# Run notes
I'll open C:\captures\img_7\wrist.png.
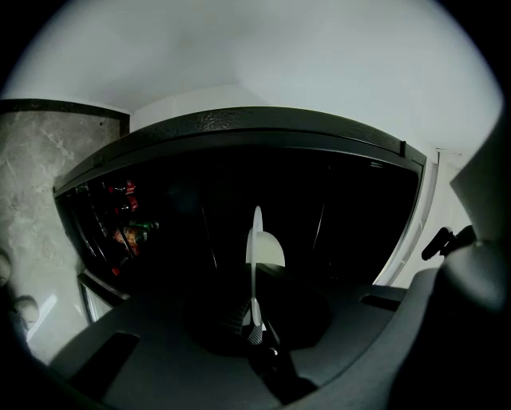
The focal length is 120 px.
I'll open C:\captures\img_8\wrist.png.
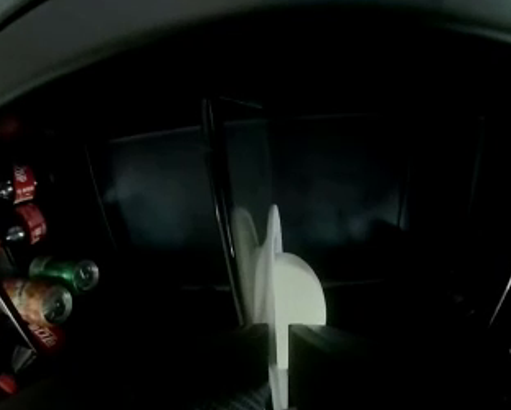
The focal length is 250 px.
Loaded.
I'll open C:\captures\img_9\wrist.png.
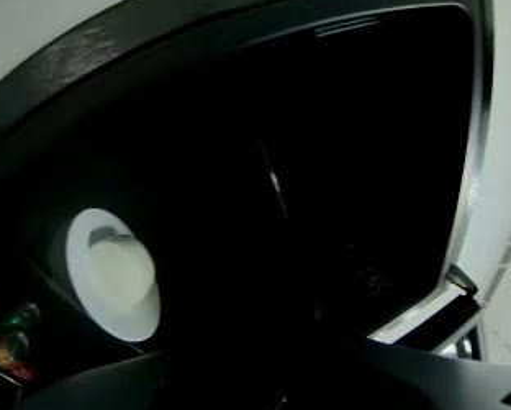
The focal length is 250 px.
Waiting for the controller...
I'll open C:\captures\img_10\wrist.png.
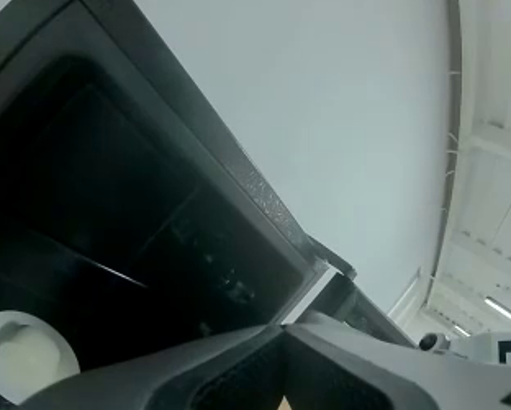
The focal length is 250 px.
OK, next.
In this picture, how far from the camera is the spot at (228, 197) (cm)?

17.5

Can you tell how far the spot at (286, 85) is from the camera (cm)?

67.9

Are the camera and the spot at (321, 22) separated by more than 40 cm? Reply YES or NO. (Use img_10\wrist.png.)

YES.

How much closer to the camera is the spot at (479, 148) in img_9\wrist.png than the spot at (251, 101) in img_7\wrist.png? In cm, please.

26.0

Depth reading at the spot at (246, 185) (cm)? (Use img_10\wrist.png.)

17.7

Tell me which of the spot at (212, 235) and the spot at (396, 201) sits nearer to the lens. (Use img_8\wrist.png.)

spot at (396, 201)

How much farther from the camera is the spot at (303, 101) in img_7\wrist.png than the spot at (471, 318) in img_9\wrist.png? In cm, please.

19.0

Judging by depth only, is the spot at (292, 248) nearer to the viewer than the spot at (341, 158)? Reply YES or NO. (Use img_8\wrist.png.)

NO.

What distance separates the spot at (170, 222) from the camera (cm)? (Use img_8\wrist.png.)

39.1

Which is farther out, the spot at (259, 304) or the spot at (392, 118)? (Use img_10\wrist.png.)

spot at (392, 118)

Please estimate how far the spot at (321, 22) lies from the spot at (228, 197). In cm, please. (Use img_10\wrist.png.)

75.0

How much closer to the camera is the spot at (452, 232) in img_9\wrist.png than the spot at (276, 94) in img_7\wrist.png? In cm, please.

20.1

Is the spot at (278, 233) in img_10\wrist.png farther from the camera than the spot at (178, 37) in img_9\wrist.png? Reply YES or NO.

YES.

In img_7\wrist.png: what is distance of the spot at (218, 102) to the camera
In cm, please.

39.5

